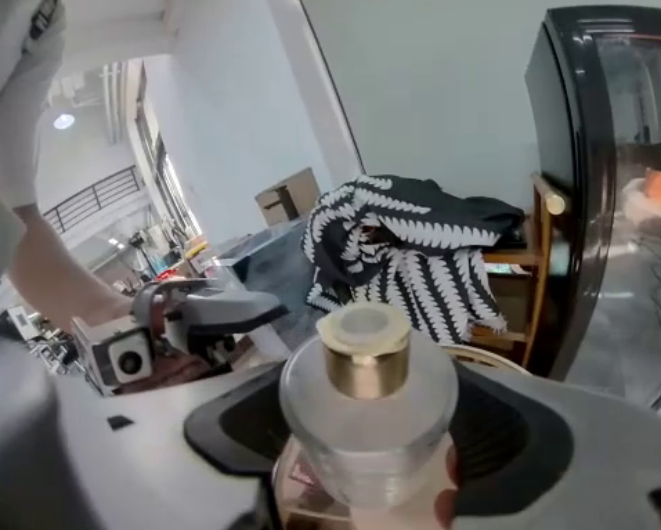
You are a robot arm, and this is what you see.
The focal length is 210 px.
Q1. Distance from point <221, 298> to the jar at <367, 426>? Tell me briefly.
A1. Best guess: 5 inches.

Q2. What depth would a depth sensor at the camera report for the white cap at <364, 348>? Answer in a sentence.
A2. The white cap at <364, 348> sits about 3 inches away.

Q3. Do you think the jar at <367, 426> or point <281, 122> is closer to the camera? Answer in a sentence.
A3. Pretty sure it's the jar at <367, 426>.

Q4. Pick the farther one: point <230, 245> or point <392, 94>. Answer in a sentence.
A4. It's point <230, 245>.

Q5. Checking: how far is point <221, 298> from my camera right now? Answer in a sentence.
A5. The depth is 5 inches.

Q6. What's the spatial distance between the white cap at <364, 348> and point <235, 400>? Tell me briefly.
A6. About 2 inches.

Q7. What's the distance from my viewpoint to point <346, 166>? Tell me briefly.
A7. 38 inches or so.

